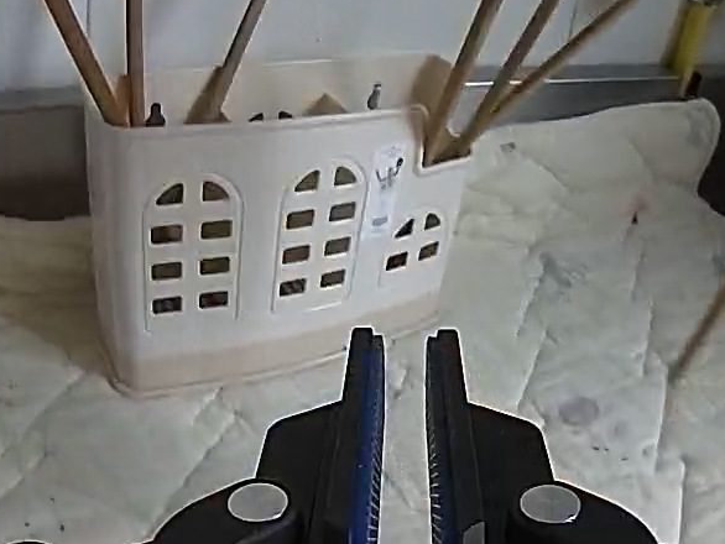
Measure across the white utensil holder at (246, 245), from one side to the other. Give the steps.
True size ~ 15.4 cm
Opposite edges: (270, 66), (291, 368)
Apparent size = sqrt((291 - 270)**2 + (368 - 66)**2) = 303 px
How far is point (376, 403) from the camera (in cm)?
10.1
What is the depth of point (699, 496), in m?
0.331
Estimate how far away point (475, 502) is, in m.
0.080
